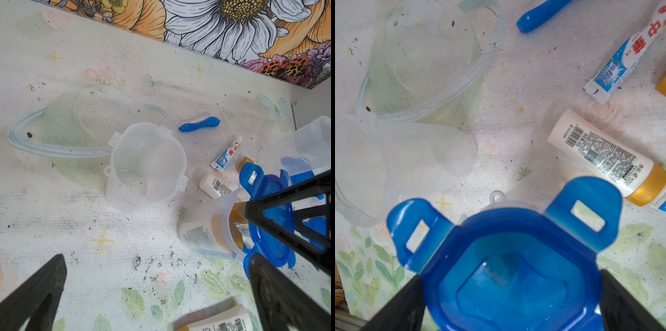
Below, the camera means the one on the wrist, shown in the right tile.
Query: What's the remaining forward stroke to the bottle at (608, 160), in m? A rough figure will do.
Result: 0.11 m
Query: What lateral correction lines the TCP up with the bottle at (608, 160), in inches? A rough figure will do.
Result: 4 in to the right
